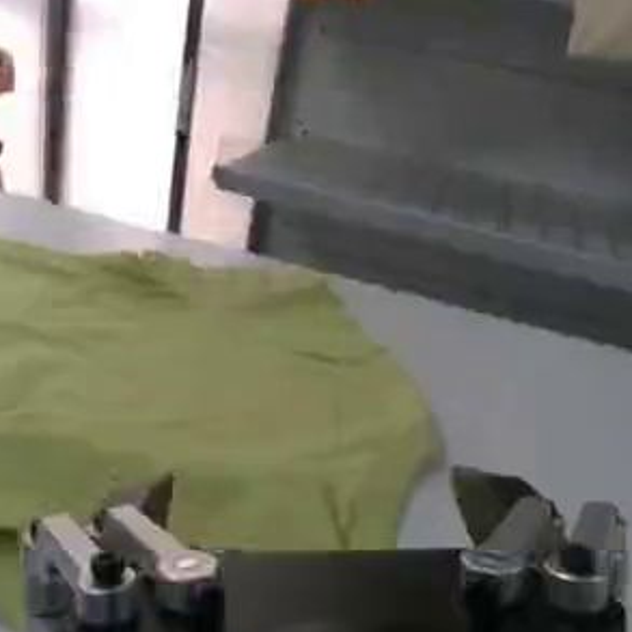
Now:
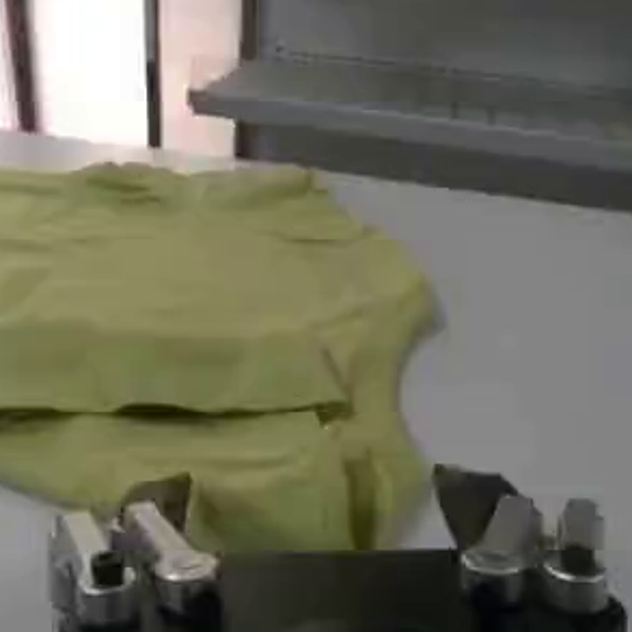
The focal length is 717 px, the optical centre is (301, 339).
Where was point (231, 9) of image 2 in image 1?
[264, 89]
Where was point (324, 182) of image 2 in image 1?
[338, 287]
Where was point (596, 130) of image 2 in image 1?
[607, 249]
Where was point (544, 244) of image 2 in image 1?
[552, 383]
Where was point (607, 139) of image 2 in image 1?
[617, 259]
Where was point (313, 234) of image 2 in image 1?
[325, 349]
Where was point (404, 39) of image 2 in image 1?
[428, 138]
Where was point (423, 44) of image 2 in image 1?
[446, 144]
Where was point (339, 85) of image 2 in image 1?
[361, 176]
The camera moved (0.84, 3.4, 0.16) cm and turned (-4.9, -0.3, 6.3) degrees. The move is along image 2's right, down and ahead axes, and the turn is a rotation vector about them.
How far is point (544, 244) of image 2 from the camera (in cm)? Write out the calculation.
Same point in image 1: (552, 383)
Lens distortion: small
With the camera's turn undone = (552, 383) rotated by (4.9, 0.3, -6.3) degrees = (556, 294)
Shift in y = 294 − 244 = 50 px
Pixels from centre = 294 − 339 = -45 px
Depth = (focal length × move down − pixels from centre × move ahead) ÷ shift = (717 × 3.4 − (-45) × 0.16) ÷ 50 = (2437.8 − (-7.2)) ÷ 50 = 2445 ÷ 50 = 48.9 cm
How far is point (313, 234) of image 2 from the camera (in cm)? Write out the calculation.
Same point in image 1: (325, 349)
Lens distortion: small
With the camera's turn undone = (325, 349) rotated by (4.9, 0.3, -6.3) degrees = (326, 285)
Shift in y = 285 − 234 = 51 px
Pixels from centre = 285 − 339 = -54 px
Depth = (focal length × move down − pixels from centre × move ahead) ÷ shift = (717 × 3.4 − (-54) × 0.16) ÷ 51 = (2437.8 − (-8.64)) ÷ 51 = 2446.44 ÷ 51 = 48.0 cm
